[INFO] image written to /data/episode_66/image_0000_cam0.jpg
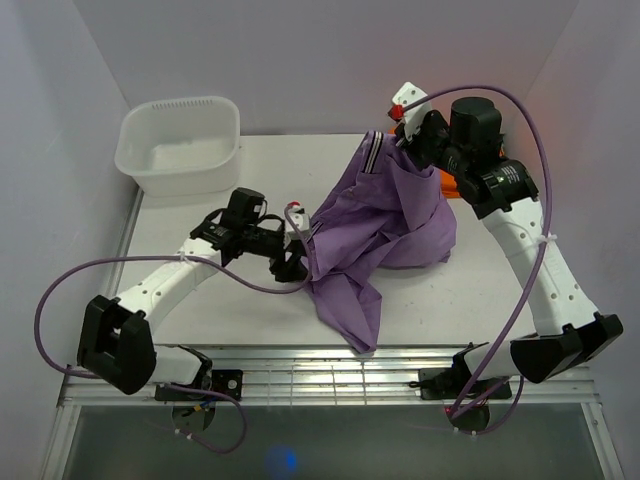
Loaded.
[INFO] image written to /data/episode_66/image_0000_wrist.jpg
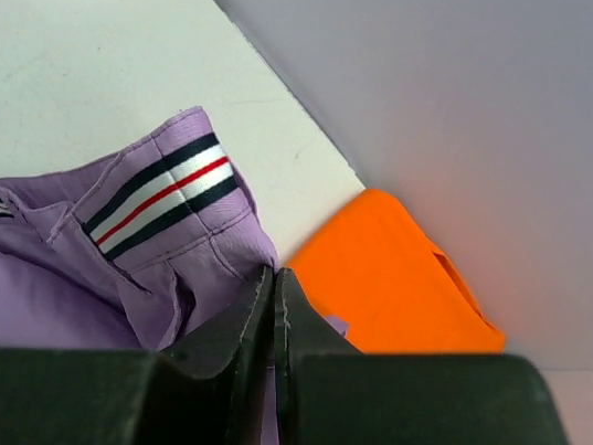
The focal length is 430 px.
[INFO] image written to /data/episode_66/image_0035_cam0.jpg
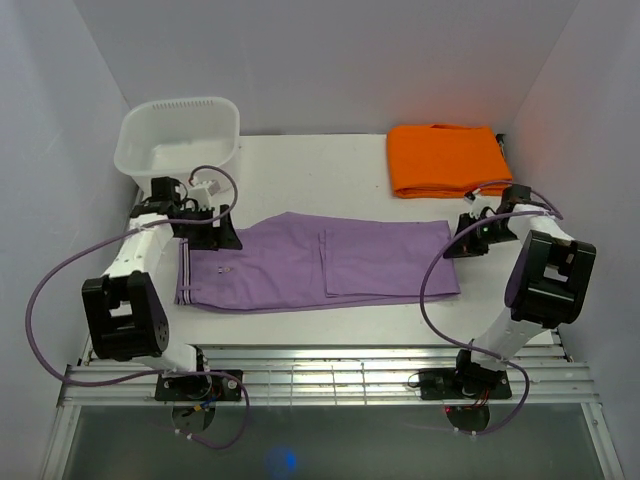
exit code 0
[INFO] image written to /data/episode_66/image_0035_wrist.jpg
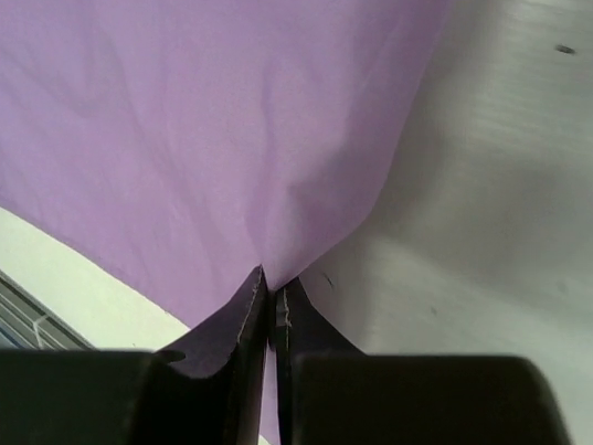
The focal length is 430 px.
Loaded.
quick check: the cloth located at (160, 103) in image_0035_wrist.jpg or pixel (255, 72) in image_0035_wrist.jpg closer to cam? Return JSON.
{"answer": "pixel (255, 72) in image_0035_wrist.jpg"}
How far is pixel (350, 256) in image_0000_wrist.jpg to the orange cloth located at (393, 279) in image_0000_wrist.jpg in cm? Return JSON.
{"answer_cm": 7.5}
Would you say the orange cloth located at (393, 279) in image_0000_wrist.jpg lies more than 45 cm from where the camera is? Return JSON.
{"answer": true}
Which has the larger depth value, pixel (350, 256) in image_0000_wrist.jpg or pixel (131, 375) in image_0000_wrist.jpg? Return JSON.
{"answer": "pixel (350, 256) in image_0000_wrist.jpg"}
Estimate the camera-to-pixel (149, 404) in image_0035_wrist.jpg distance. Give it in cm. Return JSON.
{"answer_cm": 3.2}
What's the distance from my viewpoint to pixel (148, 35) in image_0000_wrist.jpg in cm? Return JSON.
{"answer_cm": 58.6}
